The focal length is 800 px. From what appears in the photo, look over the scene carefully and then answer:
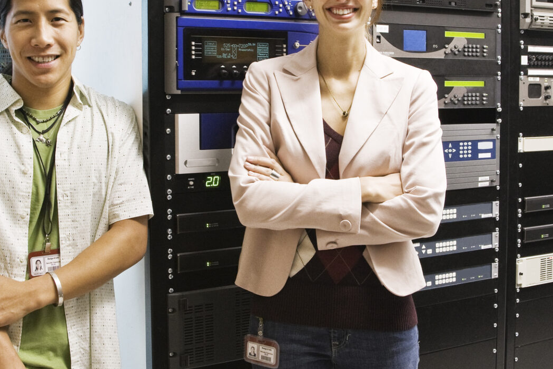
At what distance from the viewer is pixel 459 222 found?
2.47m

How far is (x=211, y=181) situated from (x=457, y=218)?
0.83 m

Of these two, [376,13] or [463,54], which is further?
[463,54]

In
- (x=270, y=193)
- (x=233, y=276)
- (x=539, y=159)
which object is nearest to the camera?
(x=270, y=193)

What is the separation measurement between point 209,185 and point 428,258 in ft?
2.46

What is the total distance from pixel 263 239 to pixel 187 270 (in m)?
0.26

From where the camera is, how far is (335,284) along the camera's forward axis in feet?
6.14

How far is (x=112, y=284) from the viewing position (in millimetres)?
1850

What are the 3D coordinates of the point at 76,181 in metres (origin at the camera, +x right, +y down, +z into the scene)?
(-0.43, -0.01, 1.76)

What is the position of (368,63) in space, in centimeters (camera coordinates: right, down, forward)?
(23, -30, 194)

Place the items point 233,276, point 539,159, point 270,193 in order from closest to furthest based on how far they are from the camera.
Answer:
point 270,193 < point 233,276 < point 539,159

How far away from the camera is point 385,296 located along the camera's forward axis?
1876 millimetres

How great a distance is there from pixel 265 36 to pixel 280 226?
1.92ft

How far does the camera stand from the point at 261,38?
6.91 ft

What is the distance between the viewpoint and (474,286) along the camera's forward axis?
8.27 ft

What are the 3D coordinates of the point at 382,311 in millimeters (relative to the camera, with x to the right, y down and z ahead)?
(248, 293, 1874)

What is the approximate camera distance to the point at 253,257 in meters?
1.92

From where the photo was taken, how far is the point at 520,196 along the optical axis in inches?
103

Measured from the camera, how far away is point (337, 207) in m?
1.75

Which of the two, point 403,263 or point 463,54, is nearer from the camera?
point 403,263

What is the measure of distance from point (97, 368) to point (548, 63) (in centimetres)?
176

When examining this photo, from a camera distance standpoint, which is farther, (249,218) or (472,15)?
(472,15)

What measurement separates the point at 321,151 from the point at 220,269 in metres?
0.45
